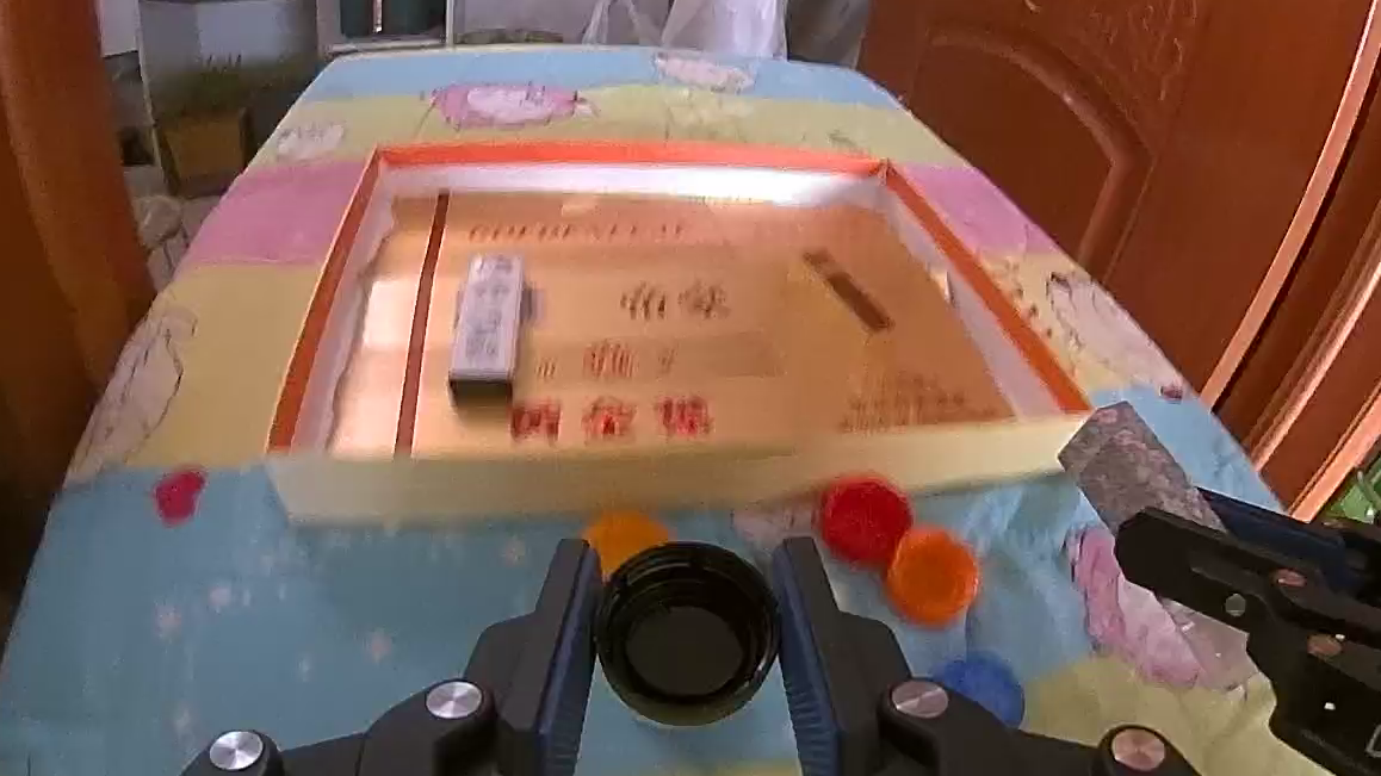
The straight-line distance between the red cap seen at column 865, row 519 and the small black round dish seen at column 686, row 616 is 13.2 cm.
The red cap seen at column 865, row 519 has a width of 3.0 cm.
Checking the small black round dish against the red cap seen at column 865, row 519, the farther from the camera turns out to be the red cap.
